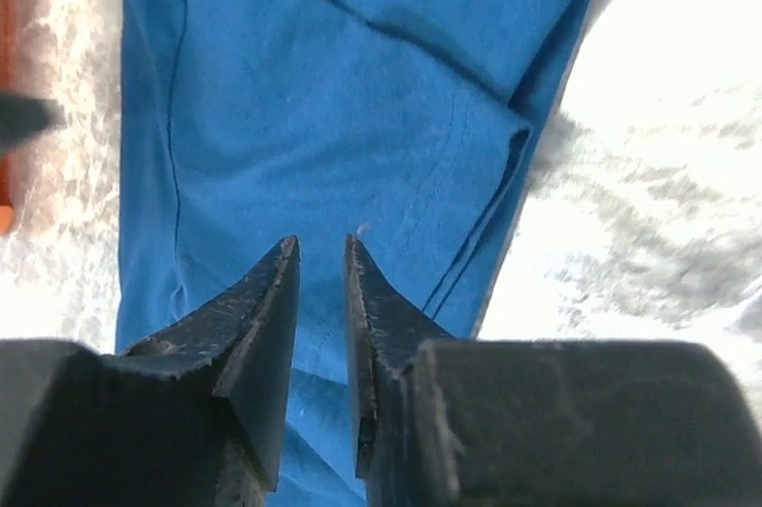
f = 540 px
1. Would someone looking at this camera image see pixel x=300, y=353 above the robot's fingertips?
no
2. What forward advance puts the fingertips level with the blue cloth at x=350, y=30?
7.9 cm
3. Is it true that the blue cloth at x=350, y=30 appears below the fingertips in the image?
no
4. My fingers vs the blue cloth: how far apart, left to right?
0.9 cm right
